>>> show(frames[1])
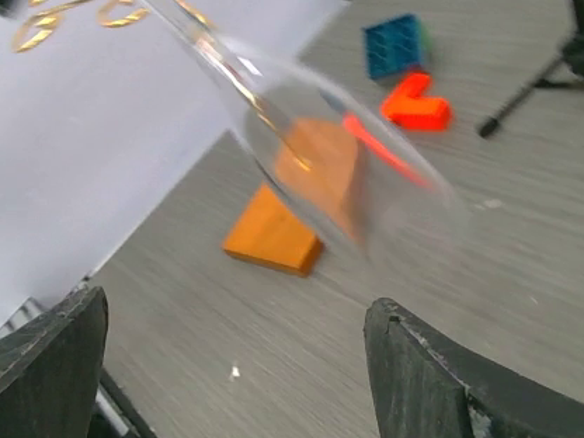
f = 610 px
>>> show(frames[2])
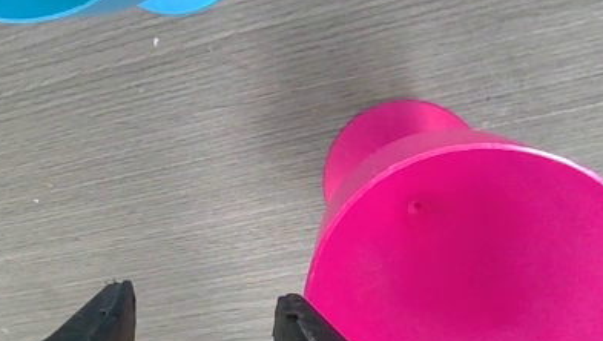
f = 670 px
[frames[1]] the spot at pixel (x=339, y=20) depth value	93.1 cm.
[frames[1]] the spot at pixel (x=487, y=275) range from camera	53.8 cm.
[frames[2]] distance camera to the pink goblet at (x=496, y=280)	17.4 cm.
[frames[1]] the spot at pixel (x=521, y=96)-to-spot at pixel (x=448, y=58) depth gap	14.1 cm.
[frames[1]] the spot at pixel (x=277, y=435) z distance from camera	53.2 cm.
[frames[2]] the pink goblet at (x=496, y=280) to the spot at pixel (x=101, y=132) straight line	21.5 cm.
